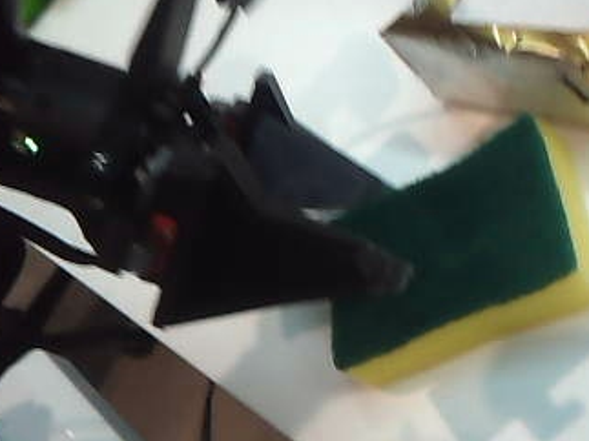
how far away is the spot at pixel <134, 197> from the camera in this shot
About 0.250 m from the camera.
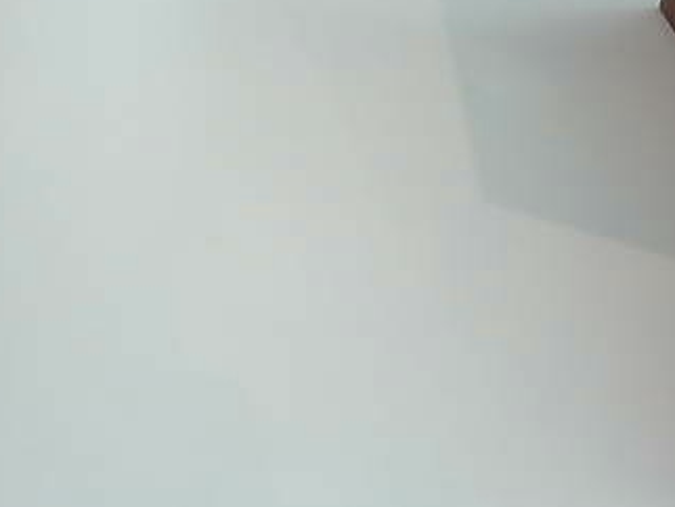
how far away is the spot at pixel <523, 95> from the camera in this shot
About 0.425 m from the camera.
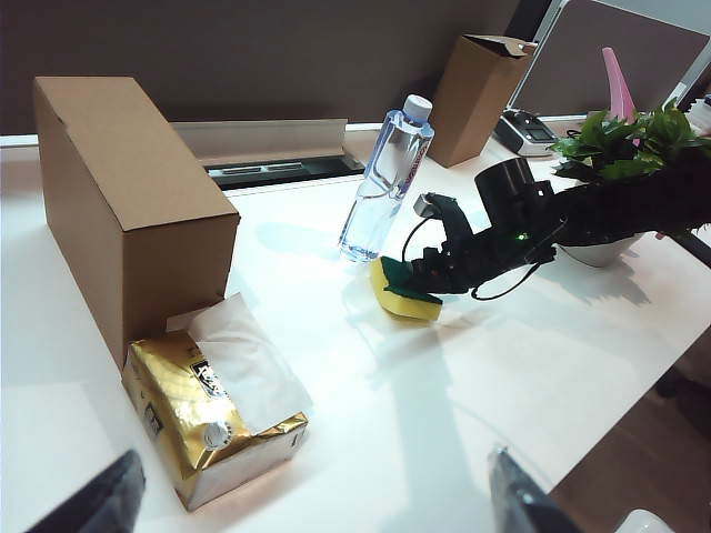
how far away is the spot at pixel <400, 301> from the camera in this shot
About 0.627 m from the camera.
